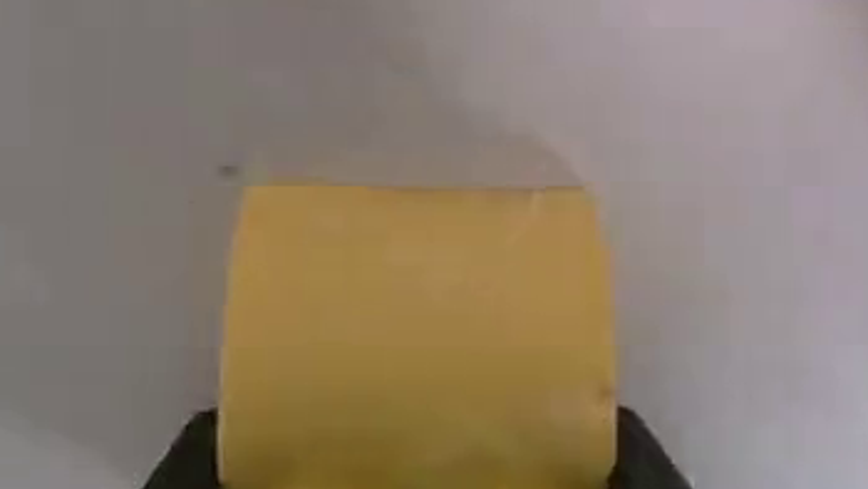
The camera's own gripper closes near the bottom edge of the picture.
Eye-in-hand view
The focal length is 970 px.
> Is 56 millimeters more than the distance from the fingertips to the small yellow block located at <417, 306>?
1. No
2. Yes
2
